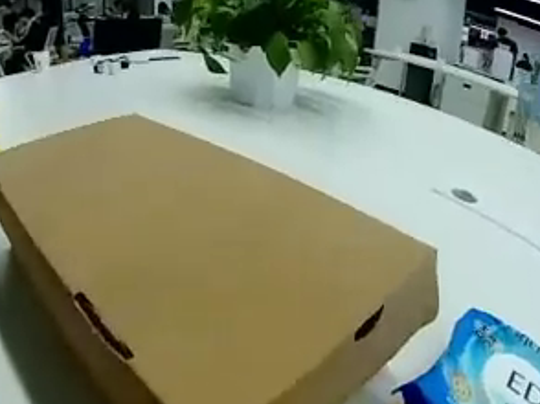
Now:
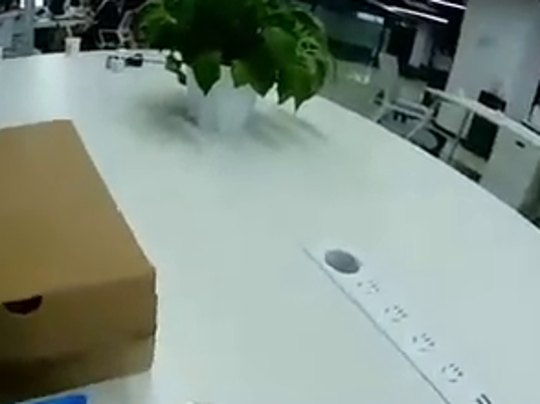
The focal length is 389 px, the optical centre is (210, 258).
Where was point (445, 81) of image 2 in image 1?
[372, 39]
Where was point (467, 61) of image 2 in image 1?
[391, 17]
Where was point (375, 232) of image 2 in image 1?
[459, 171]
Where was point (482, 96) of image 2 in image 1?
[412, 47]
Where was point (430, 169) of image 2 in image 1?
[443, 119]
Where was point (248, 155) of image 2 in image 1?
[323, 126]
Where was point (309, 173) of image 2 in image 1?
[379, 134]
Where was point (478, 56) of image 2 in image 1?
[401, 10]
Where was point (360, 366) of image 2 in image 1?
[528, 258]
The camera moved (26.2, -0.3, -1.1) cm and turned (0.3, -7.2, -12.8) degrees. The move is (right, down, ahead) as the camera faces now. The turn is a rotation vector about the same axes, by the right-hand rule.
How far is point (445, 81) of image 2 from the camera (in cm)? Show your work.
Match in image 1: (372, 39)
Lens distortion: too large to triangulate
Depth ≈ 439.0 cm
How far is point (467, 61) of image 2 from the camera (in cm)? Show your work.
Match in image 1: (391, 17)
Lens distortion: too large to triangulate
Depth ≈ 393.9 cm
